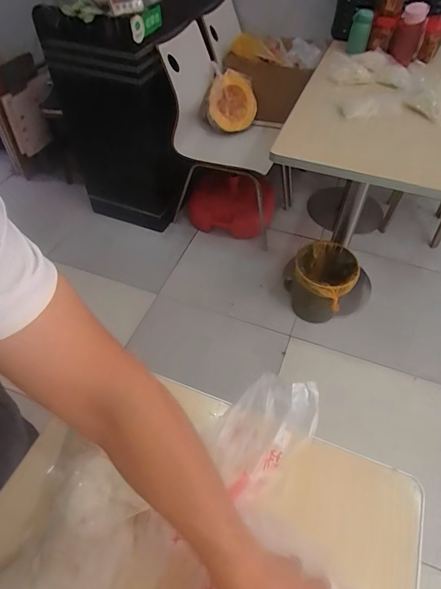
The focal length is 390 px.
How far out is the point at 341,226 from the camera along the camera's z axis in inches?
59.10

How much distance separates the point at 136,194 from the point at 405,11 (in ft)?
4.069

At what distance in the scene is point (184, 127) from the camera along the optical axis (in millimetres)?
1647

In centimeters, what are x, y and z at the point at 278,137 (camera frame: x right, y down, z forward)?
(25.7, -69.9, 171.8)

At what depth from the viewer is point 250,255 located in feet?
6.130

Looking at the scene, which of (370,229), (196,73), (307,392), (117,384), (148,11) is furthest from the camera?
(370,229)

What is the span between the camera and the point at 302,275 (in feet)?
4.745

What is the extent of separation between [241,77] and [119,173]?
0.676 meters

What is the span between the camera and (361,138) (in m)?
1.398

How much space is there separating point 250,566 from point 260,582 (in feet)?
0.060

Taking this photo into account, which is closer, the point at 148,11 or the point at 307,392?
the point at 307,392

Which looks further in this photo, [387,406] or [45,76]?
[45,76]

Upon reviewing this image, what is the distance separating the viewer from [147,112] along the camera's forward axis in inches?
55.60

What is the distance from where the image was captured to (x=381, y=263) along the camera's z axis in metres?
1.831

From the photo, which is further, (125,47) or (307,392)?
(125,47)

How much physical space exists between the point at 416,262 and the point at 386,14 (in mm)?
1018

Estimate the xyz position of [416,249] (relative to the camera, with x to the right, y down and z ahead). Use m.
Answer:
(0.949, -0.216, 1.868)

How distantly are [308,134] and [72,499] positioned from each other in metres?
1.535

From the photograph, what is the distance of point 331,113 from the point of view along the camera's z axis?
141.1cm

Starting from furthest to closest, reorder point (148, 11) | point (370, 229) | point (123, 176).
1. point (370, 229)
2. point (123, 176)
3. point (148, 11)

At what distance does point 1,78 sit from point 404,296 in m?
2.098

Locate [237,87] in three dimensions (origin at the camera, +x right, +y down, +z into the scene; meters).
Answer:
(0.074, -0.889, 1.660)

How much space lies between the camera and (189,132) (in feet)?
5.454
